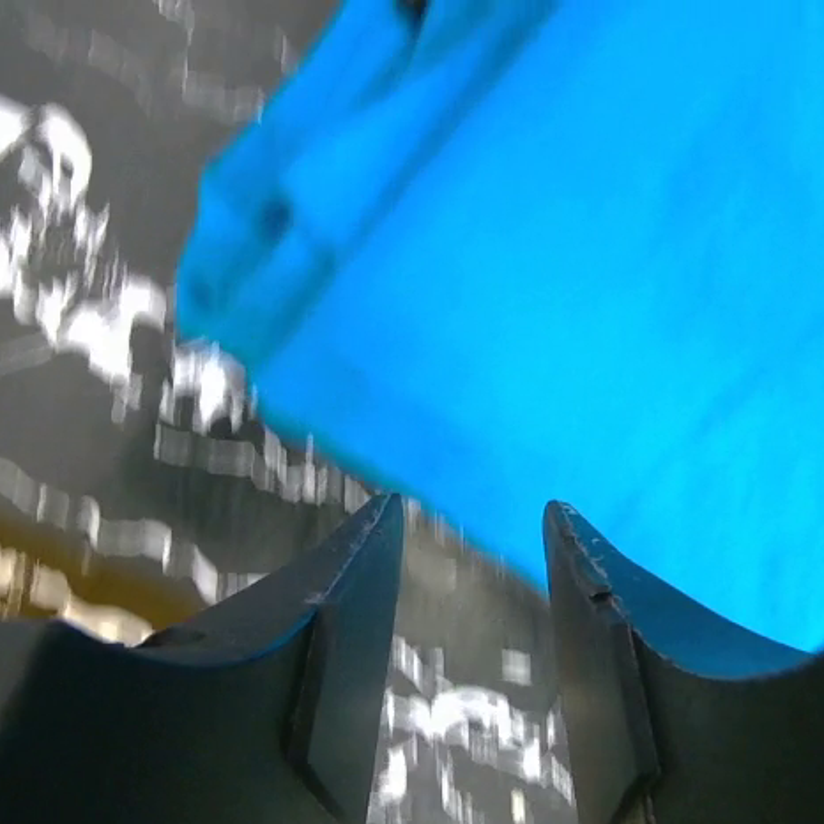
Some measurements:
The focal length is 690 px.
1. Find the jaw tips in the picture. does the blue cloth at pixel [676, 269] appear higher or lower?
Higher
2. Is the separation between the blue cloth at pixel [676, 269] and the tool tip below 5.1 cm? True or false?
False
